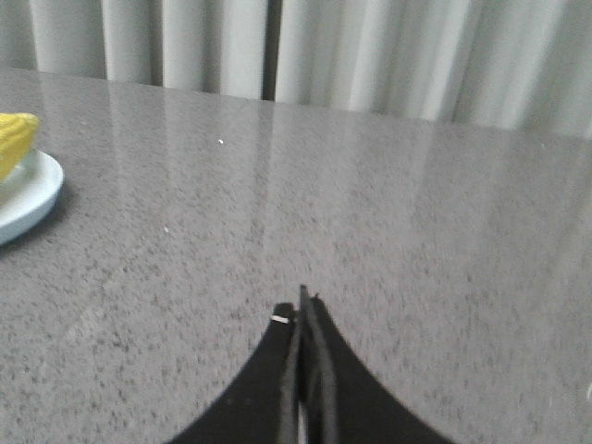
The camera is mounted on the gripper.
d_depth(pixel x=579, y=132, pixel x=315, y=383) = 616 mm
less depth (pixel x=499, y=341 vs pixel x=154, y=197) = Pixel x=499, y=341
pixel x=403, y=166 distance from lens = 509 mm
